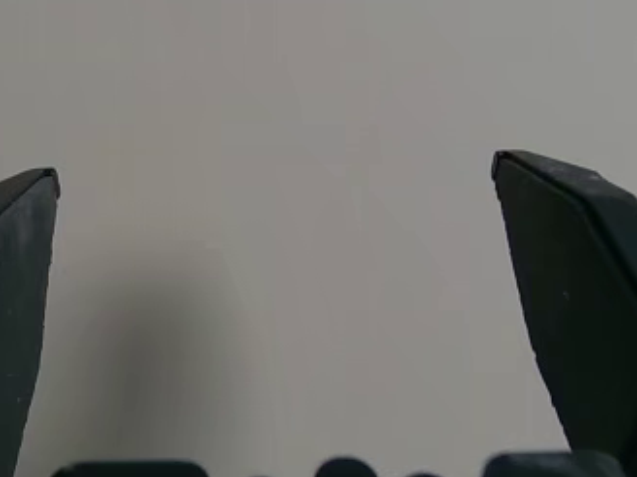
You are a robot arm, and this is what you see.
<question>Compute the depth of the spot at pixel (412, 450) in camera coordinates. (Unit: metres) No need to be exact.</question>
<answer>0.18 m</answer>
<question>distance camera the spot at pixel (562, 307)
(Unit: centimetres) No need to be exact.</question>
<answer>11 cm</answer>
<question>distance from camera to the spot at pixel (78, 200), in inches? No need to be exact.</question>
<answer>8 in</answer>
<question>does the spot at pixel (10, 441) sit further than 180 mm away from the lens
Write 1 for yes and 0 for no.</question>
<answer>0</answer>
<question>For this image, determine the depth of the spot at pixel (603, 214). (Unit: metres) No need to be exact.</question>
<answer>0.10 m</answer>
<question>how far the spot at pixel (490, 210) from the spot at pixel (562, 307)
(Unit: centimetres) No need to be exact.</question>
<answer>12 cm</answer>
